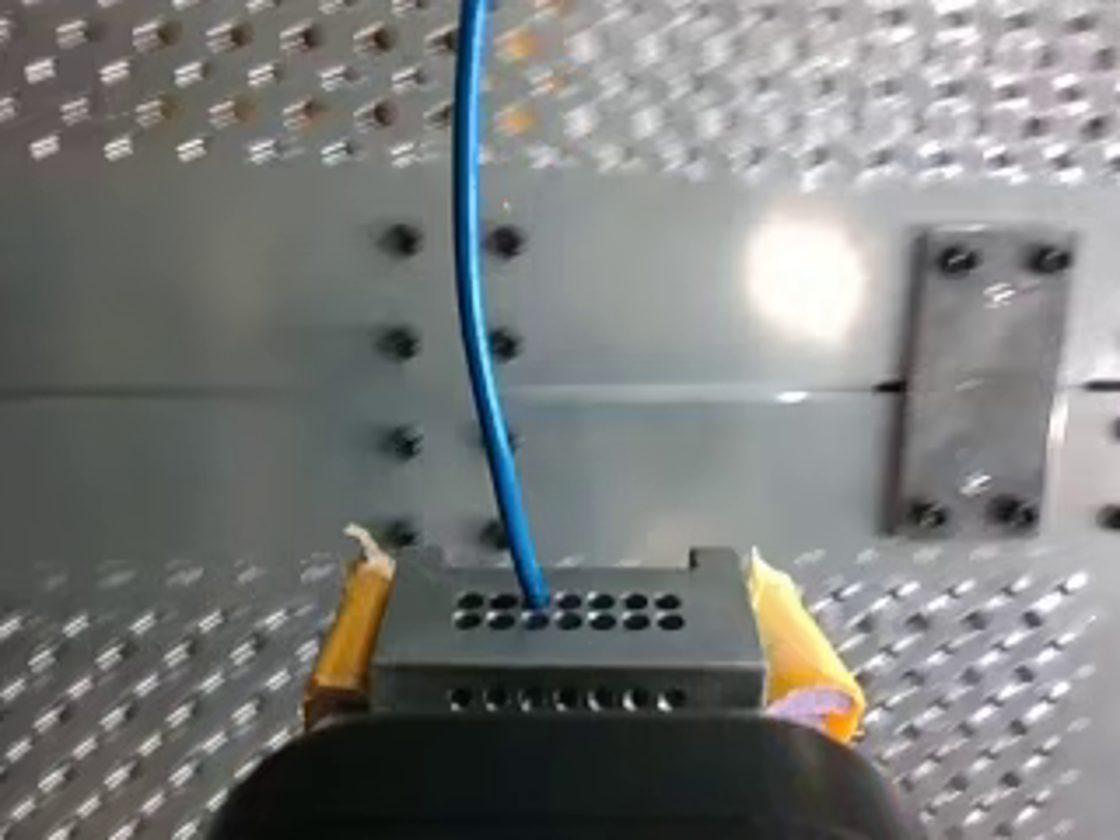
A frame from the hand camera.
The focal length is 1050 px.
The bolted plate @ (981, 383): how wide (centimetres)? About 5.1cm.
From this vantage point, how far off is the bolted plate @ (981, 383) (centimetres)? About 33.7cm.
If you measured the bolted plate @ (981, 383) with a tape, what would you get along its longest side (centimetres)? About 9.8cm.
